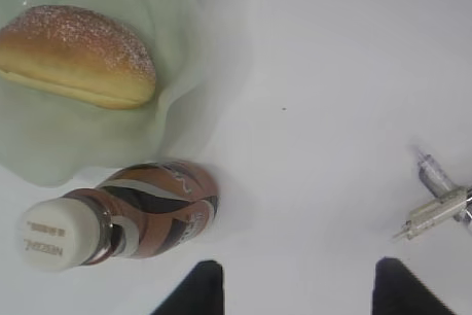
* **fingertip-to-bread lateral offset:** 14.4 centimetres left.
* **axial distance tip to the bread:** 22.8 centimetres.
